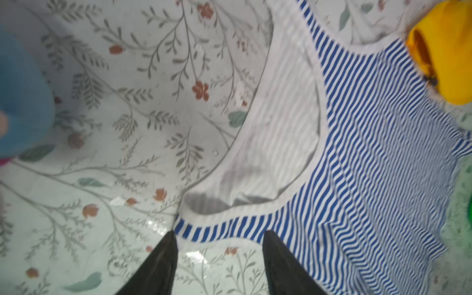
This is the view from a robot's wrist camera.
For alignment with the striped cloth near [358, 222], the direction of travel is right.
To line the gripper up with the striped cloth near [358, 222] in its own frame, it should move 0.195 m to the right and 0.117 m down.
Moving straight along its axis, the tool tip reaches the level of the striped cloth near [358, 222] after 0.107 m.
